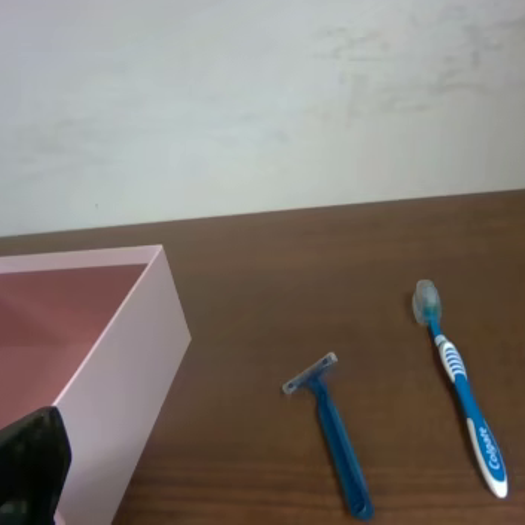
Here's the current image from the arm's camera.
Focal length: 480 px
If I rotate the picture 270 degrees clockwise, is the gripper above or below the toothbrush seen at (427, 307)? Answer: below
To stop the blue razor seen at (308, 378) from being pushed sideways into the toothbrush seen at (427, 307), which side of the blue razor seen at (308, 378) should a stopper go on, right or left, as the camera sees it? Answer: right
